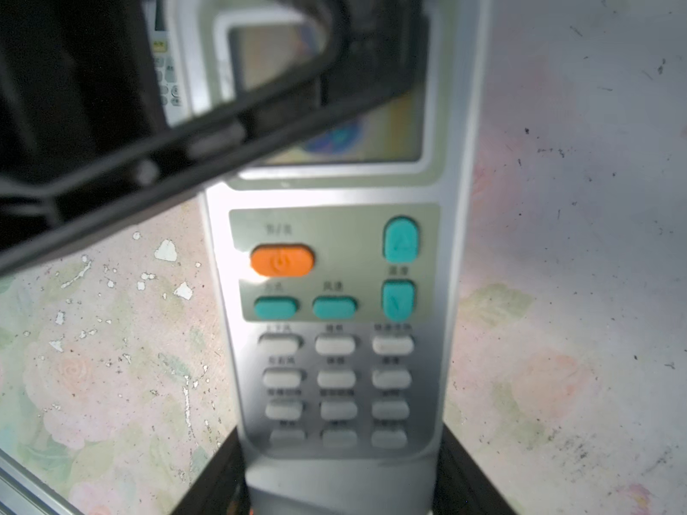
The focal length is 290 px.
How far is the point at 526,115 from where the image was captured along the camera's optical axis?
20.9cm

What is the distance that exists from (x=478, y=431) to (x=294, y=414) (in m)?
0.20

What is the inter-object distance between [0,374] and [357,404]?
0.40 metres

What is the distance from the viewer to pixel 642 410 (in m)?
0.20

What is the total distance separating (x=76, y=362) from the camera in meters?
0.26

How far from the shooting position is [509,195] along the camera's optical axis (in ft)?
0.69

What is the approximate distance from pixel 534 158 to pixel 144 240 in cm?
31.2

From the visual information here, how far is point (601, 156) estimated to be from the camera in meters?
0.20

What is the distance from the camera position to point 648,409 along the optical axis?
19.6 cm

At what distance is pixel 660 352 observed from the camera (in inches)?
7.71

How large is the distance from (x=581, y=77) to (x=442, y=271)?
0.23 meters

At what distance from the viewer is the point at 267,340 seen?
64 millimetres

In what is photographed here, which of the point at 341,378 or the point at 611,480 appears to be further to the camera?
the point at 611,480

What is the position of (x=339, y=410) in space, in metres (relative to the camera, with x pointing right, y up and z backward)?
(-0.001, -0.035, -0.068)

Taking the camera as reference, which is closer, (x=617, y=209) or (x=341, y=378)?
(x=341, y=378)

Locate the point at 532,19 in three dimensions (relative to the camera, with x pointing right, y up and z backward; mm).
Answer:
(128, 152, -209)

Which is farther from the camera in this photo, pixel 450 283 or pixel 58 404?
pixel 58 404
